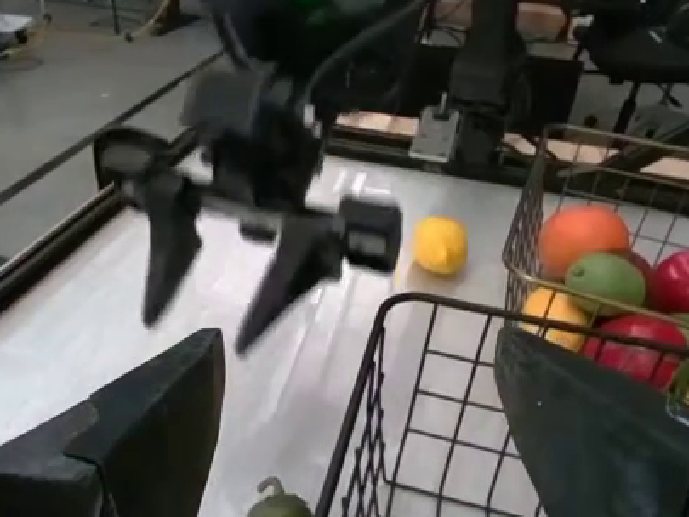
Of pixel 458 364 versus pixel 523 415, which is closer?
pixel 523 415

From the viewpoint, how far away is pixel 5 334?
0.414 metres

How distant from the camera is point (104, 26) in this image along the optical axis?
420.4 cm

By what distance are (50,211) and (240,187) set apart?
2.034 meters

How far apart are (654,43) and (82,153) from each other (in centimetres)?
262.8

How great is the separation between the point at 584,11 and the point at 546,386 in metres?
2.705

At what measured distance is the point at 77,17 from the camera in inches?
169.88

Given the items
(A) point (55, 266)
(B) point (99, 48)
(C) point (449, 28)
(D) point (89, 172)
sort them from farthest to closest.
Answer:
(B) point (99, 48) > (D) point (89, 172) > (C) point (449, 28) > (A) point (55, 266)

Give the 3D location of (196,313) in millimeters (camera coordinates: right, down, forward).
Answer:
(-125, 47, 457)

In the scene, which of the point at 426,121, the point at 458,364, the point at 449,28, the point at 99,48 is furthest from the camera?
the point at 99,48

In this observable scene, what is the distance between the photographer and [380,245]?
30.5cm

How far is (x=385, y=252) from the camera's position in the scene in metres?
0.310

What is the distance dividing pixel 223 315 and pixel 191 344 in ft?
1.220

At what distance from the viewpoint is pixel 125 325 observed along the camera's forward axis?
1.427 ft

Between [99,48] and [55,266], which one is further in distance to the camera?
[99,48]

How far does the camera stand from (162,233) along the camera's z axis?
299 millimetres

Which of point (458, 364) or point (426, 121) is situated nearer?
point (458, 364)

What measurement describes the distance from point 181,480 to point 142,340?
1.220 ft

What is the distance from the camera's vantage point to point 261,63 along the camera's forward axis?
0.288 m

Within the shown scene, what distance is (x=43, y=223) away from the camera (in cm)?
196.1

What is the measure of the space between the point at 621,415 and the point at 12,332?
45.6cm

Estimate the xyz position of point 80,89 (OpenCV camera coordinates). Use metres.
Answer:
(-1.541, -0.988, 3.109)

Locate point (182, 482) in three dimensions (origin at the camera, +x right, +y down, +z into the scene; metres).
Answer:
(-0.024, 0.033, 0.080)
